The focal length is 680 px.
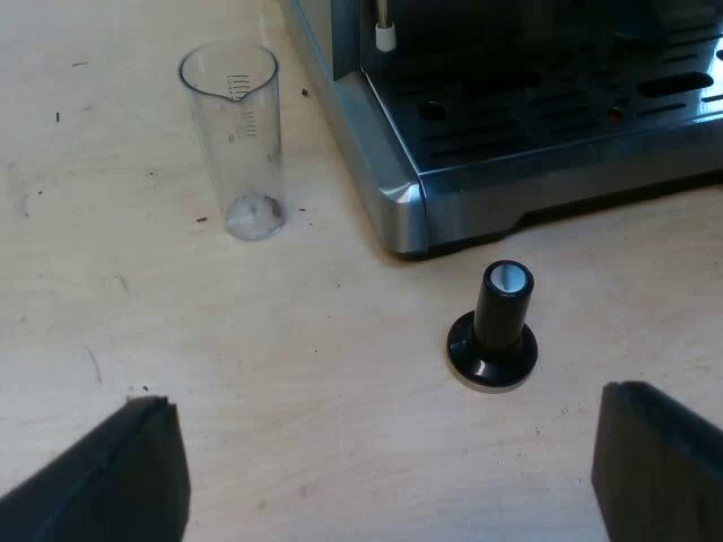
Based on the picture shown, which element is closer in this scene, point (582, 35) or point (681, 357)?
point (681, 357)

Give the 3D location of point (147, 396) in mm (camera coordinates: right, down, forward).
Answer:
(-118, 57, 364)

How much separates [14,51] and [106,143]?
15.7 cm

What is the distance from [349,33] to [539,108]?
13.1 cm

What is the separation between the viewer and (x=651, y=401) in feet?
0.347

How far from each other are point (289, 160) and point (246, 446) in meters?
0.220

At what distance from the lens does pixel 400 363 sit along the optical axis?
0.379m

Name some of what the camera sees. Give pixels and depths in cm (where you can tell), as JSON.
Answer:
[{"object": "steam wand", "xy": [385, 34], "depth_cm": 42.6}, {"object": "clear measuring glass", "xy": [243, 141]}, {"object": "light wooden table", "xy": [282, 373], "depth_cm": 37.4}, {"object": "espresso machine", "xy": [395, 198], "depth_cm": 39.1}, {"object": "tamper", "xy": [494, 328], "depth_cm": 34.9}]

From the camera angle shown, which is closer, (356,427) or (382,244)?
(356,427)

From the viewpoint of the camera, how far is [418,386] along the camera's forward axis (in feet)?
1.214

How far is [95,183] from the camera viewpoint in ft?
1.533

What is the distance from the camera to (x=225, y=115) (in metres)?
0.358

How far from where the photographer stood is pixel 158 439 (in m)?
0.107

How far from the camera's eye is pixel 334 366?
37.8cm

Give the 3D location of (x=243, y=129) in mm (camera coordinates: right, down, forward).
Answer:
(-68, -85, 367)

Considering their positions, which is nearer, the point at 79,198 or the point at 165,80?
the point at 79,198

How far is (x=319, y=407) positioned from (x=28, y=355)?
0.537 feet

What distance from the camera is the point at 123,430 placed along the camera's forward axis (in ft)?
0.330
